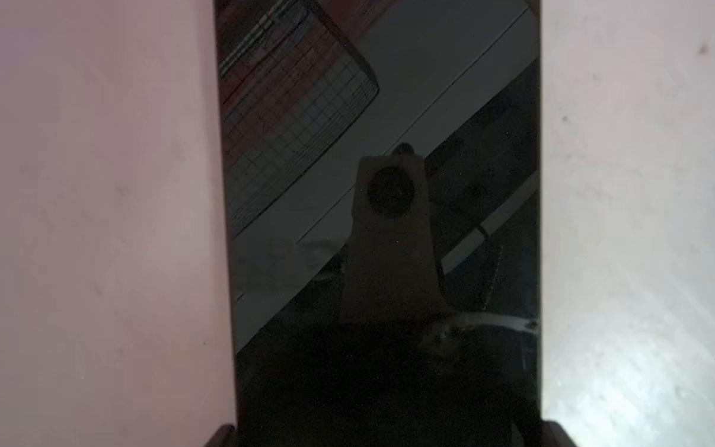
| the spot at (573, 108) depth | 3.6 inches |
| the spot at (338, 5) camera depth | 3.6 inches |
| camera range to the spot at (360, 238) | 3.6 inches |
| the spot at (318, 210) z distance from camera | 3.7 inches |
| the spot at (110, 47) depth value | 4.0 inches |
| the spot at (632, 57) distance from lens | 3.5 inches |
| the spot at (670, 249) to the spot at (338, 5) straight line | 3.7 inches |
